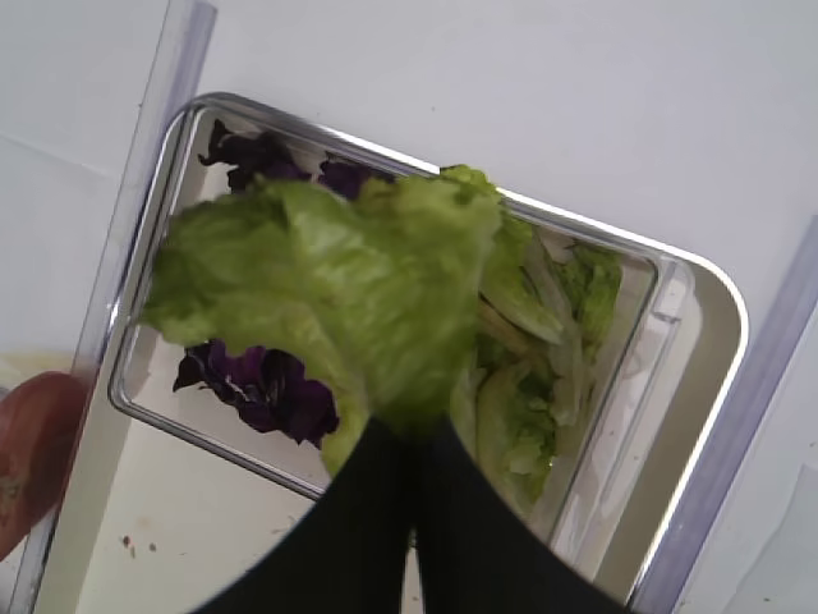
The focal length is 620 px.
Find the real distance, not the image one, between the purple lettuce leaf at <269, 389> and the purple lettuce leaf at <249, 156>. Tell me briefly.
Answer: It's about 99 mm.
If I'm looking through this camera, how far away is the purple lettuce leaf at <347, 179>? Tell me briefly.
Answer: Depth: 264 mm.
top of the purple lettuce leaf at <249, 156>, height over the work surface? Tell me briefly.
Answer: It reaches 31 mm.
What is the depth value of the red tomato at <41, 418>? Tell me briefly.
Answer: Its depth is about 289 mm.
